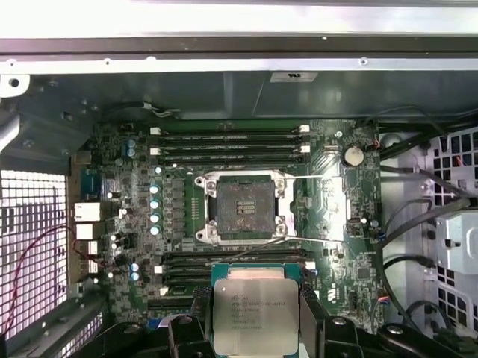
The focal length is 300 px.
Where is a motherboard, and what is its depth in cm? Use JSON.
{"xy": [205, 193], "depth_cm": 30.2}
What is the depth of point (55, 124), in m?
0.20
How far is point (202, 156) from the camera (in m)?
0.30
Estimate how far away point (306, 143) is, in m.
0.29
